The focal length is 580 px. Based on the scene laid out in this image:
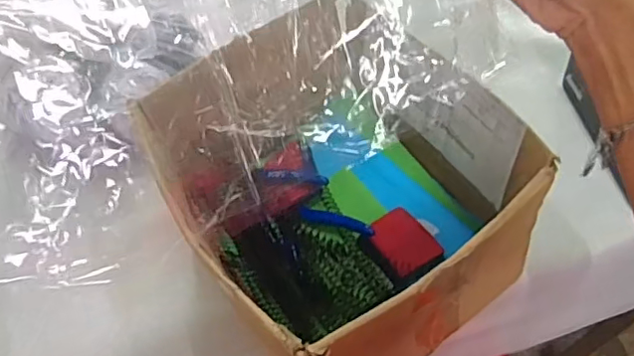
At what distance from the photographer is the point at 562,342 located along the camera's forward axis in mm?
1213

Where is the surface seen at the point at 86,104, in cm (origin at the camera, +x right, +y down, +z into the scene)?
(-23.7, -7.5, 61.2)

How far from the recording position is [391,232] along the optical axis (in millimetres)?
550

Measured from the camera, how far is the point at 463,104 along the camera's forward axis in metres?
0.511

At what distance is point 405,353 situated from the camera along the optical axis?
458mm

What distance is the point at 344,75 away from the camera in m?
0.604

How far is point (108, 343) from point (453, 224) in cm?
33.8

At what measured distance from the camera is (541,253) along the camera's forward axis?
0.535m

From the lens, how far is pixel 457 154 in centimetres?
53.7

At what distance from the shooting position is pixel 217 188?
0.578 metres

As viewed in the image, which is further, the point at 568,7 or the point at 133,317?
the point at 133,317

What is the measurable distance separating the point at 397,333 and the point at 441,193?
0.201 meters

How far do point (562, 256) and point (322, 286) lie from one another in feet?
0.768

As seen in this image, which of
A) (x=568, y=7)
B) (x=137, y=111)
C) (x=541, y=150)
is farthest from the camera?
(x=137, y=111)

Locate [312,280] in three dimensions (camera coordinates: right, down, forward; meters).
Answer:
(-0.004, 0.096, 0.539)

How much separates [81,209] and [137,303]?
11.1 cm

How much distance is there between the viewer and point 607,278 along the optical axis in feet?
1.844

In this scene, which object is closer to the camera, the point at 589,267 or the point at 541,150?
the point at 541,150

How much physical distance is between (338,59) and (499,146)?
197 millimetres

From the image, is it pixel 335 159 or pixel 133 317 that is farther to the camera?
pixel 335 159

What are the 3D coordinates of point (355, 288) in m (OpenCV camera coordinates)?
(0.035, 0.099, 0.514)

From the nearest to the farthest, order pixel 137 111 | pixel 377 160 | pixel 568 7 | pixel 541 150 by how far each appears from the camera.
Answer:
pixel 568 7, pixel 541 150, pixel 137 111, pixel 377 160

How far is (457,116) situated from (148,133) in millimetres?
274
